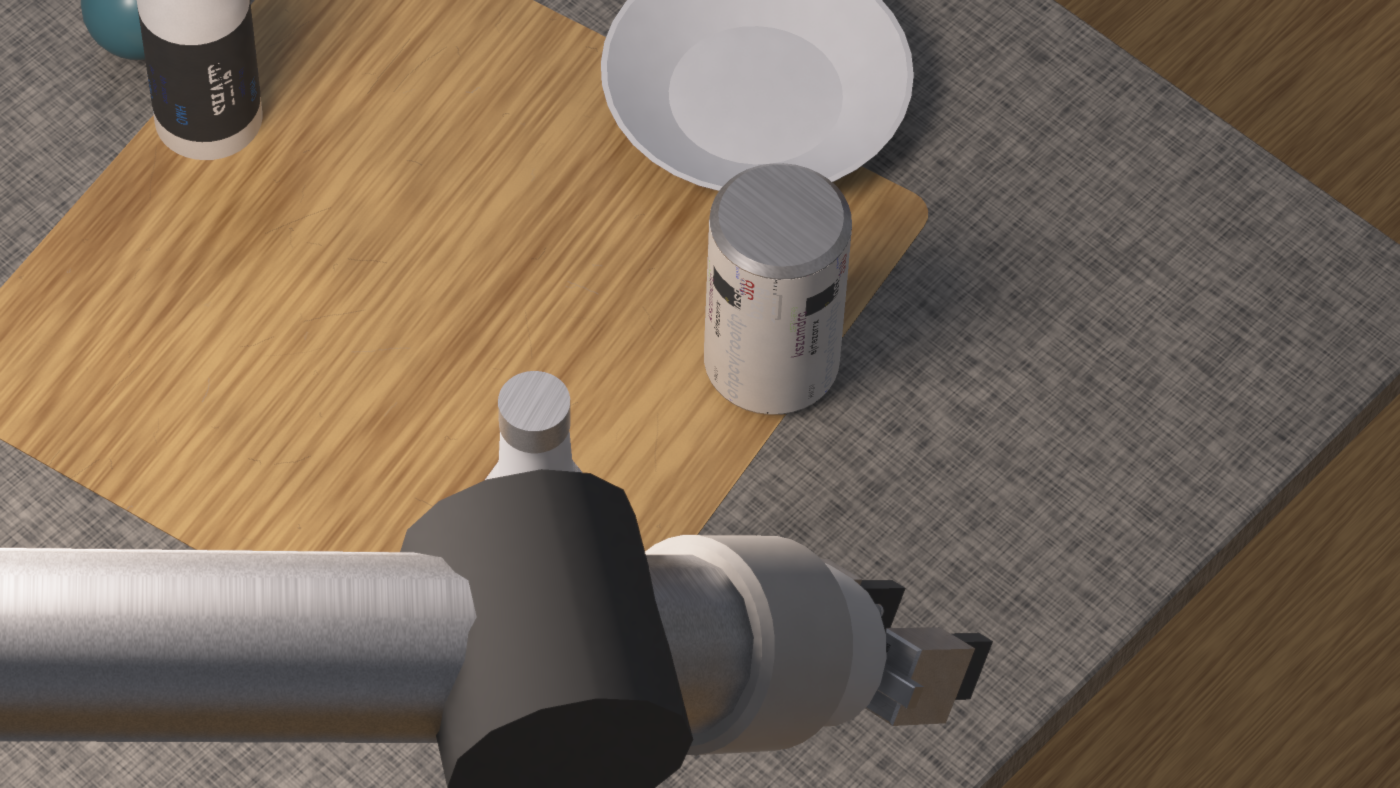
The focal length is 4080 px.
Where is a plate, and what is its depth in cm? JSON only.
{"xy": [756, 83], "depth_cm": 207.6}
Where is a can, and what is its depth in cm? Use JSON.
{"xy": [776, 287], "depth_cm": 187.6}
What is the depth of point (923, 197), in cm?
204.5
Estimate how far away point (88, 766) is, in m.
1.857
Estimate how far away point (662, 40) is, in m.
2.082
